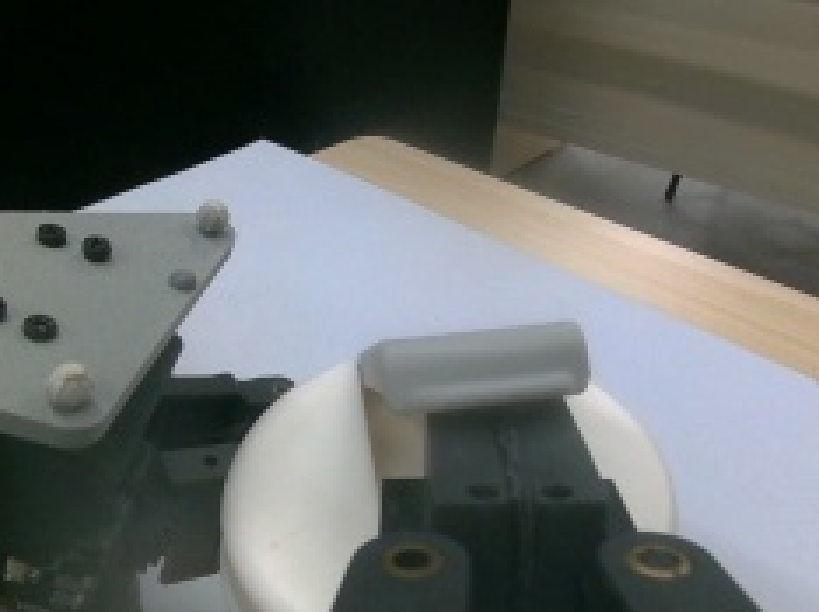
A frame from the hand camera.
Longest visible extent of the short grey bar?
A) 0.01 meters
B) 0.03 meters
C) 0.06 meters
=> B
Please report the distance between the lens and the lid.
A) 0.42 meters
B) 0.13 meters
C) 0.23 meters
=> B
